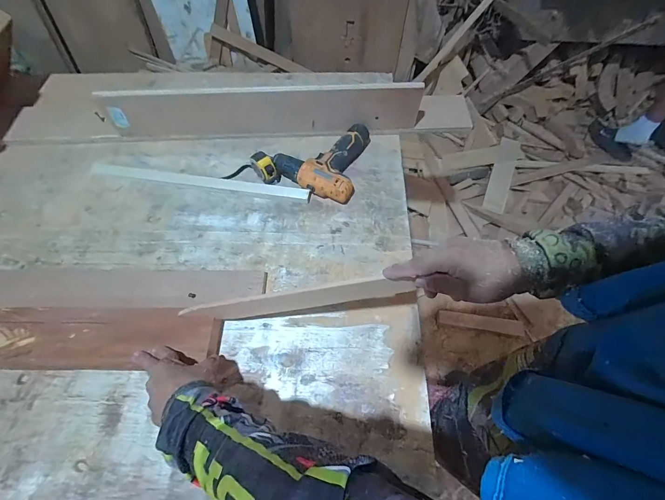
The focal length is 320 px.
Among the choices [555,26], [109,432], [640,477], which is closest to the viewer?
[640,477]

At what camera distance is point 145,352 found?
494 mm

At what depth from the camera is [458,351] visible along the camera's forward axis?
4.181ft

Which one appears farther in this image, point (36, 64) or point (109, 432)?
point (36, 64)

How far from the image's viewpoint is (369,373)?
1.743ft

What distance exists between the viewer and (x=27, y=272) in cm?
60.4

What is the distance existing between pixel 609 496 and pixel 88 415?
64.5 centimetres

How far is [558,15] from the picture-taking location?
1.302m

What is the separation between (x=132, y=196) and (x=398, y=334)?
24.70 inches

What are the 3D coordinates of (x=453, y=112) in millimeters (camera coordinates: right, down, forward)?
(299, -339, 780)

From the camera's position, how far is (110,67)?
5.493ft

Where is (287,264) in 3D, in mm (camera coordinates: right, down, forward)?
(-88, 29, 620)

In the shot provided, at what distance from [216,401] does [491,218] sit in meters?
1.528

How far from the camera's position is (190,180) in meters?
0.698

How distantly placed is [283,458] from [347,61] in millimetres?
1880

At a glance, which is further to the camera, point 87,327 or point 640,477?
point 87,327

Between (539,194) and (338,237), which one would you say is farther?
(539,194)

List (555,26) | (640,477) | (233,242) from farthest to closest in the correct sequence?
(555,26)
(233,242)
(640,477)

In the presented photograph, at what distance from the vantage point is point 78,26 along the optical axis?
4.969 ft

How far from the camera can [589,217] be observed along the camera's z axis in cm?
160.6

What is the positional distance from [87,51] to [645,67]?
9.367 feet

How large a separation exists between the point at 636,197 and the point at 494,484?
206.8 centimetres

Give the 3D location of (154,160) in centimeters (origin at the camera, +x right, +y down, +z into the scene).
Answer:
(-42.3, -21.2, 74.8)
